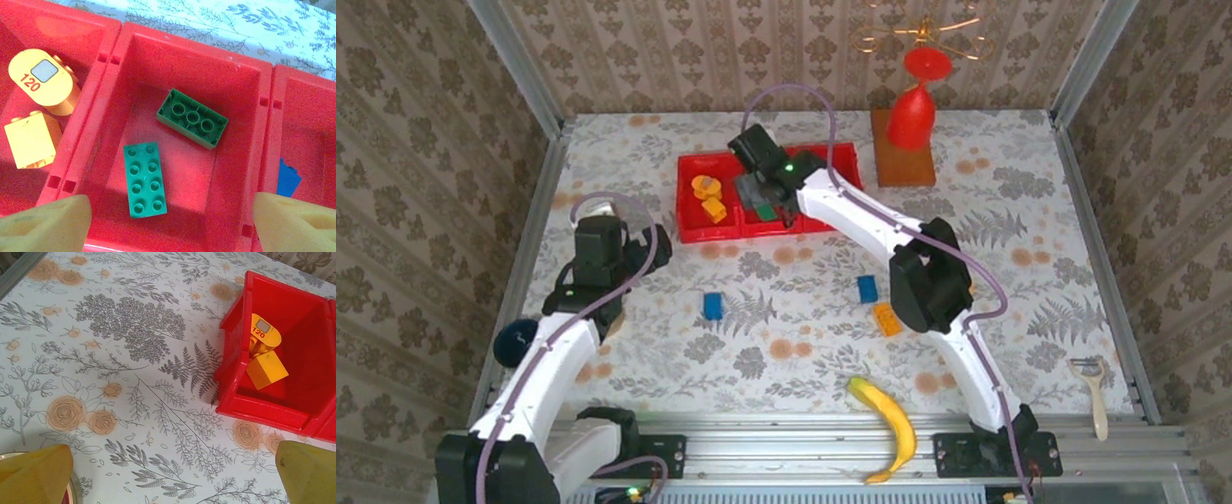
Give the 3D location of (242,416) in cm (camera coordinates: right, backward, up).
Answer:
(8.1, -22.9, -4.2)

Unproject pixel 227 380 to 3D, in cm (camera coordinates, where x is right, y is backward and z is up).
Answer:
(6.7, -23.8, -0.2)

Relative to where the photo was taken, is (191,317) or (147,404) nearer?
(147,404)

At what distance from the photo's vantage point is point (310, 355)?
263 mm

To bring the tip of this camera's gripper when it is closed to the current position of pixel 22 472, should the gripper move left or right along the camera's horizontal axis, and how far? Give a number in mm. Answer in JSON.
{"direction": "left", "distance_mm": 51}

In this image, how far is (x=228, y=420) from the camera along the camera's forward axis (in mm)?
259

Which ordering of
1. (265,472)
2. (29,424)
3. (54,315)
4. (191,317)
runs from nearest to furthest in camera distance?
1. (29,424)
2. (265,472)
3. (54,315)
4. (191,317)

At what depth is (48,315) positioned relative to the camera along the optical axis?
26.7cm

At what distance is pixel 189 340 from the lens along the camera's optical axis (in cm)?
29.7

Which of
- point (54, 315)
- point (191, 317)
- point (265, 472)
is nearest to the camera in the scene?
point (265, 472)

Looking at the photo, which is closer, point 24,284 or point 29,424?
point 29,424

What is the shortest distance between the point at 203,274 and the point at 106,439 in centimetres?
31.6

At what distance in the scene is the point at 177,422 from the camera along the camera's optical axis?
0.245 meters

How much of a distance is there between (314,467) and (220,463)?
17.9cm

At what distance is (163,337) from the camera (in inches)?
11.39

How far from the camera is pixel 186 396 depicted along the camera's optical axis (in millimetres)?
261

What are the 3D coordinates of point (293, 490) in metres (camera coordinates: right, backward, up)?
(0.050, -0.082, -0.045)

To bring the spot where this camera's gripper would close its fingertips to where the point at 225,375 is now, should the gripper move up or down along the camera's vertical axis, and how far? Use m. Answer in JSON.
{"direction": "up", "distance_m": 0.038}

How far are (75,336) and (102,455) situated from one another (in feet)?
0.499

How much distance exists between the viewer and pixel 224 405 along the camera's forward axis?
224mm

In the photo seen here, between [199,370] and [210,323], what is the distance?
8.6 cm

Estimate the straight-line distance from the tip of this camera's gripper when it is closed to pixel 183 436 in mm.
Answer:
150

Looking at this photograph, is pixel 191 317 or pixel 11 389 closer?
pixel 11 389

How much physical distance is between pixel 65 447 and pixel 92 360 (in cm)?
17.9

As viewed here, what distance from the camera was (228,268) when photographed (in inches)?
15.05

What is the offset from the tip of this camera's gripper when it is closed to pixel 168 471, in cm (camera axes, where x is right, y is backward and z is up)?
(-0.3, -12.7, -6.6)

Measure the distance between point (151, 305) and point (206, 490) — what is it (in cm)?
25.7
